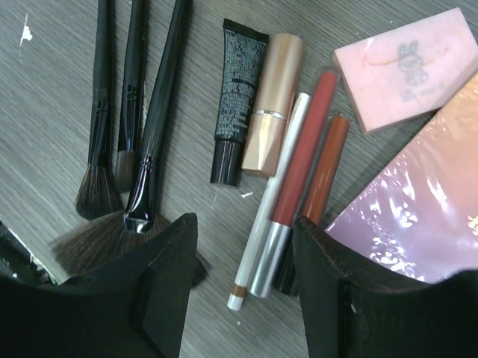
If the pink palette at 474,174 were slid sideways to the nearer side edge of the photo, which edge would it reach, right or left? right
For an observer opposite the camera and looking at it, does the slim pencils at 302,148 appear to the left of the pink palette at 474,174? no
